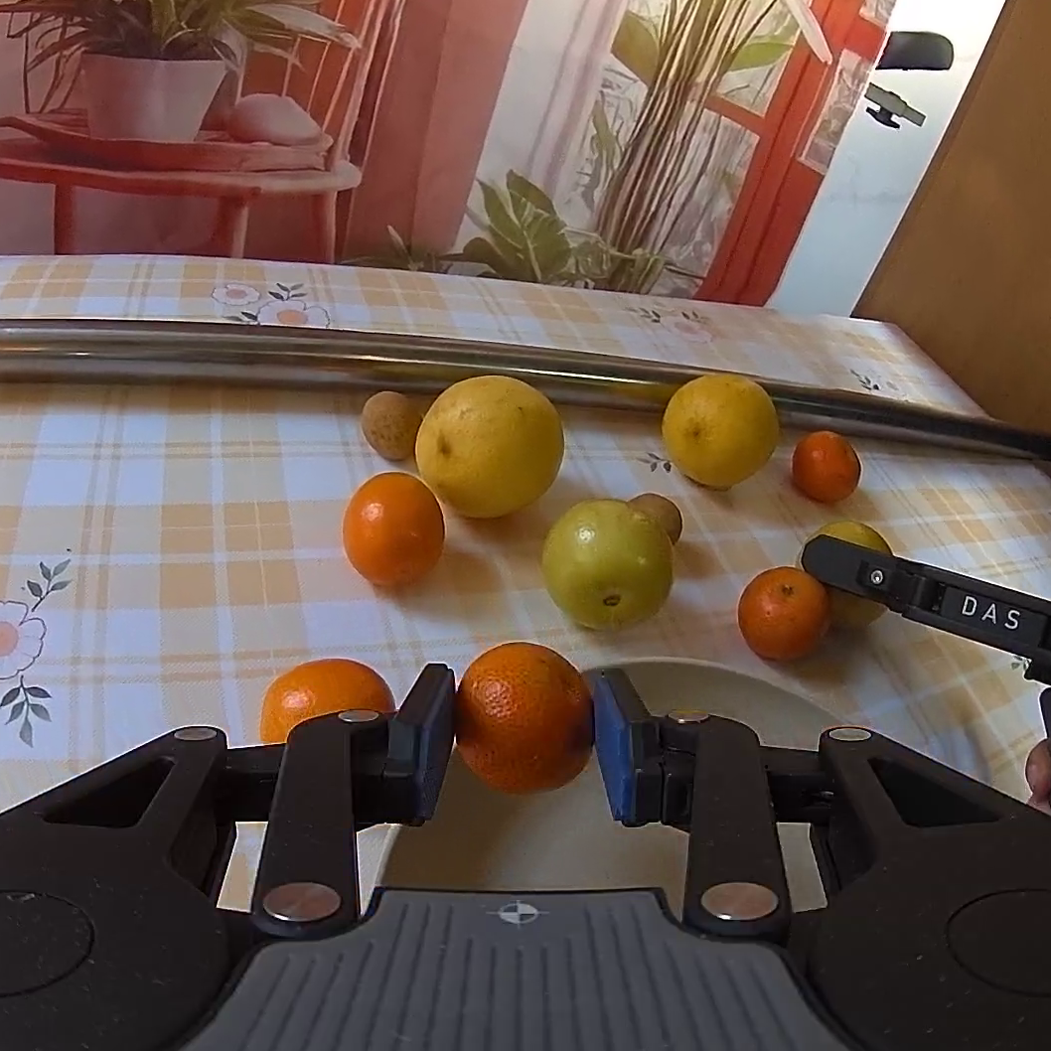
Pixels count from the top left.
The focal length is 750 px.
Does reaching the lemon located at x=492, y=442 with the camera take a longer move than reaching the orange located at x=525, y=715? yes
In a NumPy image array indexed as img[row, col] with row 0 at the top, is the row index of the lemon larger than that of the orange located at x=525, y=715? no
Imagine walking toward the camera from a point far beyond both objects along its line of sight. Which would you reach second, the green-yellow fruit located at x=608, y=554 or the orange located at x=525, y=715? the orange
